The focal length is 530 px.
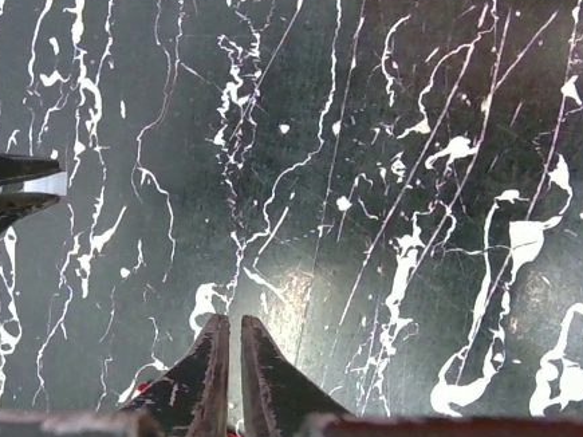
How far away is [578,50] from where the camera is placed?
22.6 cm

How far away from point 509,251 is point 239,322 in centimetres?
13.4

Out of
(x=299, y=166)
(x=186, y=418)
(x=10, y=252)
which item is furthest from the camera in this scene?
(x=10, y=252)

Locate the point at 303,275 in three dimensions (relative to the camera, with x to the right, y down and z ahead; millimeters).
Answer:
(6, 29, 264)

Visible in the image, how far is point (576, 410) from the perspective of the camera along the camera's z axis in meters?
0.221

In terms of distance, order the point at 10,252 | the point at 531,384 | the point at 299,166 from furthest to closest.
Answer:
the point at 10,252
the point at 299,166
the point at 531,384

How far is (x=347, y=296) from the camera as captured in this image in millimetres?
255

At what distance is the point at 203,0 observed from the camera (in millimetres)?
287

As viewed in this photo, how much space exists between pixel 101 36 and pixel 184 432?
0.967 feet

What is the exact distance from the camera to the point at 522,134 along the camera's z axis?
232mm

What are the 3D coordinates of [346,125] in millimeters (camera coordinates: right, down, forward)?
(26, -44, 258)

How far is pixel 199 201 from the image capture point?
28.5 cm

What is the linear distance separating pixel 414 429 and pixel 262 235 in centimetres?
23.9

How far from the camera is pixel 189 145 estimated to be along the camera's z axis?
11.33 inches

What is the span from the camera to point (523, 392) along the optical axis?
22.8 centimetres

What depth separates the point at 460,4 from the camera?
0.242m

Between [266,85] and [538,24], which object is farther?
[266,85]

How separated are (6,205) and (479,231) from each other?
20.2cm

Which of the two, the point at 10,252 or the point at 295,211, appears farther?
the point at 10,252

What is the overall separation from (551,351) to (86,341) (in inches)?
9.94

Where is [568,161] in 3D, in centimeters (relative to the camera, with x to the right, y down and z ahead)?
(11.2, -2.3, 22.5)

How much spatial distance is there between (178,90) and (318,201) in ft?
0.334

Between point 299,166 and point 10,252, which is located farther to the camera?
point 10,252
